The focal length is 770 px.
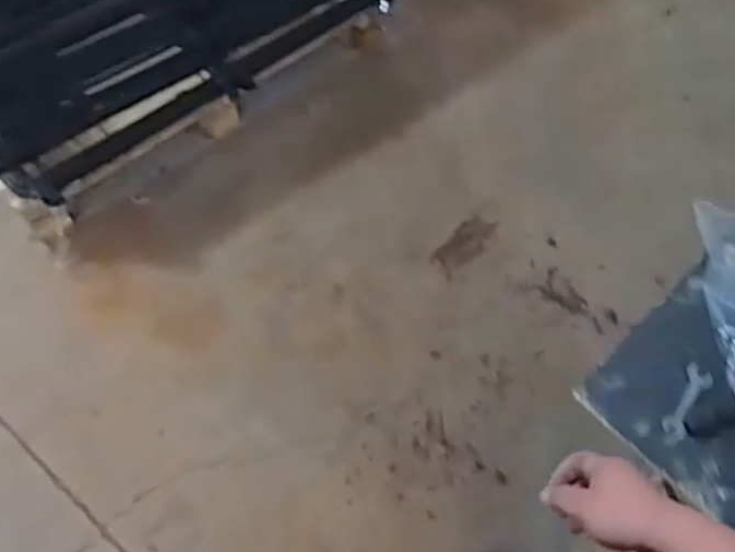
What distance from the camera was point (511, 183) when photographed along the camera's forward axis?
1807mm

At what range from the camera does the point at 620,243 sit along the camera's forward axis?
1.727 metres

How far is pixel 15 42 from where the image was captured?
5.128 ft

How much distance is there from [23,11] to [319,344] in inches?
33.27

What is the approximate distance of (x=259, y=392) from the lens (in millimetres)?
1654

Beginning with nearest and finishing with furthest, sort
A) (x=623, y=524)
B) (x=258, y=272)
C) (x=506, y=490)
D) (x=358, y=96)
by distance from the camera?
(x=623, y=524), (x=506, y=490), (x=258, y=272), (x=358, y=96)

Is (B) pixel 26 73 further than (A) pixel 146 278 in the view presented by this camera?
No

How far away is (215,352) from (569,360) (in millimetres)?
757

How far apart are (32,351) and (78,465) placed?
0.283 m

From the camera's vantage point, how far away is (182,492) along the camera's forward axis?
5.203 feet

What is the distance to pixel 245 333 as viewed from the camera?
1.700m

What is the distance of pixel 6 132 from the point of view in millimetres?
1641

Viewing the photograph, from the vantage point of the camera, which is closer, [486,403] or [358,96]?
[486,403]

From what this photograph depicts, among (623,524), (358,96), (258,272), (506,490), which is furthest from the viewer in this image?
(358,96)

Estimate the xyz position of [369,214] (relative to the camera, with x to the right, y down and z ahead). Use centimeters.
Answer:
(1.1, -13.7, 175.8)

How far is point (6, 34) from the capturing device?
1547 mm

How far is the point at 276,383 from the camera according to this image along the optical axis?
5.447ft

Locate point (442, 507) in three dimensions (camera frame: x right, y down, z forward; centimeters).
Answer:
(15.3, 46.2, 151.9)

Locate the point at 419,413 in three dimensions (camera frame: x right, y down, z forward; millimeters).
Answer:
(115, 294, 1633)

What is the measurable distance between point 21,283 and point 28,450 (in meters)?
0.371

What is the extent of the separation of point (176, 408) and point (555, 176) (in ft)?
3.206

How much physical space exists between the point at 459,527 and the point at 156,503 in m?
0.596

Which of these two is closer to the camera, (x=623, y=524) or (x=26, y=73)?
(x=623, y=524)
